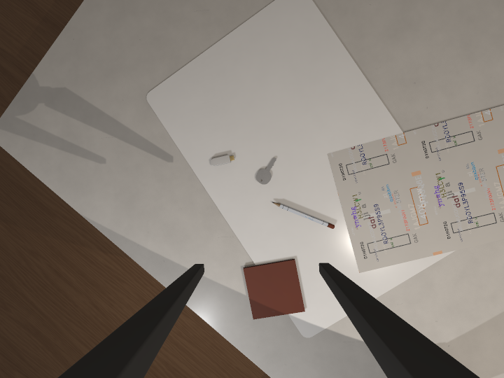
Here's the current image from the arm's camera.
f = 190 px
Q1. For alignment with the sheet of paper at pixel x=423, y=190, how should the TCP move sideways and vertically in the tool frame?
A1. Right: 0.272 m / up: 0.047 m.

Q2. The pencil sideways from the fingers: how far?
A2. Right: 0.077 m.

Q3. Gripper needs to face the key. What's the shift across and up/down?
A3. Right: 0.010 m / up: 0.075 m.

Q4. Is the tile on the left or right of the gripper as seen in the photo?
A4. Right.

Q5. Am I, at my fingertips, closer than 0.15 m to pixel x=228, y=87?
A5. Nope.

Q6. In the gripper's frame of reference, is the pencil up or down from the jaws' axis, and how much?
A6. Up: 0.005 m.

